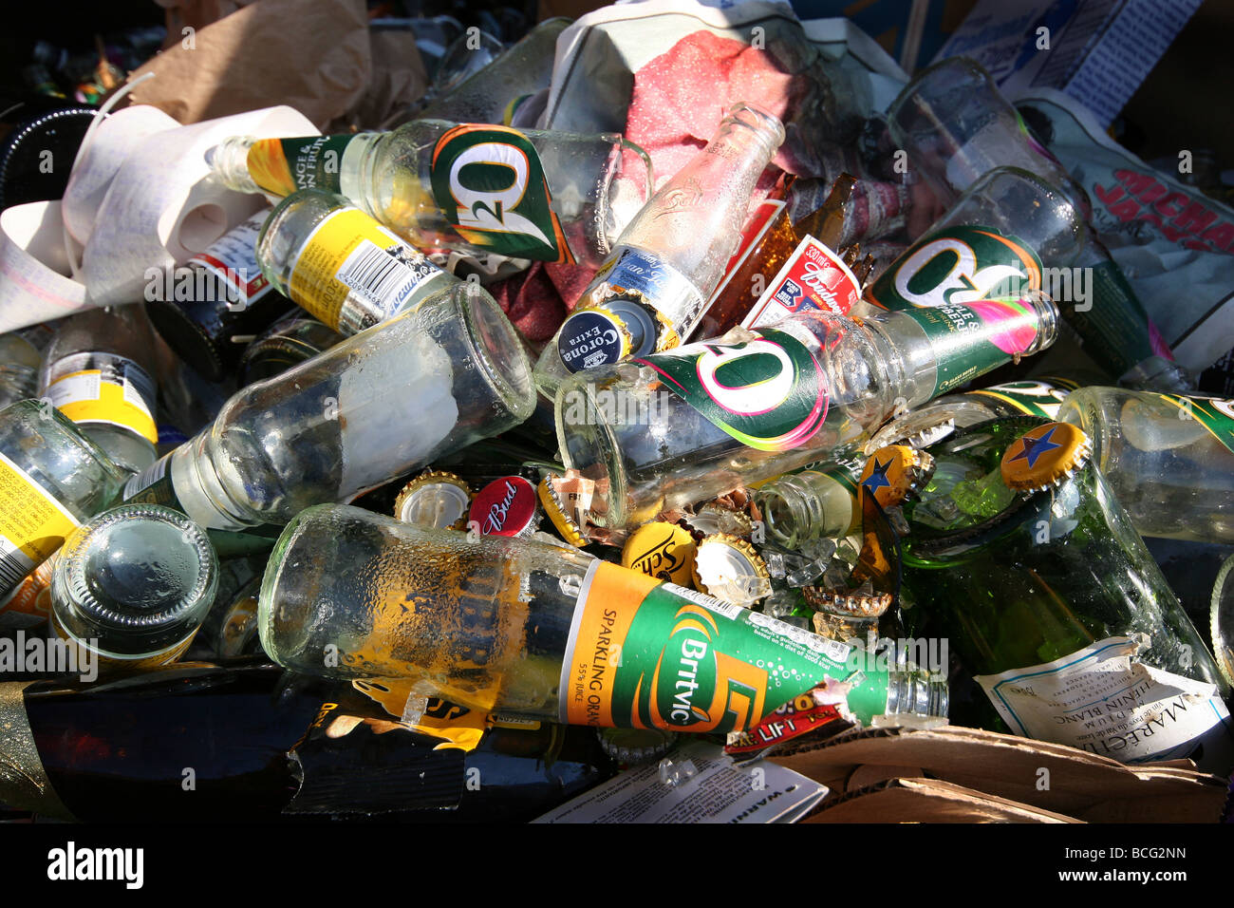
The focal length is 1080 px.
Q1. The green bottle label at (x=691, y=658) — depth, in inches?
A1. Roughly 13.6 in from the viewpoint.

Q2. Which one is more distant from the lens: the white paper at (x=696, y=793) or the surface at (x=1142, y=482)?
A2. I'd go with the surface at (x=1142, y=482).

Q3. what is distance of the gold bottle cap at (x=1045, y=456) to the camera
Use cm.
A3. The depth is 35.2 cm.

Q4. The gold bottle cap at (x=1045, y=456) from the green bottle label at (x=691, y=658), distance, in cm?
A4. It's about 13.3 cm.

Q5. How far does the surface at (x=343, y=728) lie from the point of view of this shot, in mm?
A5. The camera is 354 mm from the surface at (x=343, y=728).

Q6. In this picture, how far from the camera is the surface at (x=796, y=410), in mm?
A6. About 384 mm from the camera.

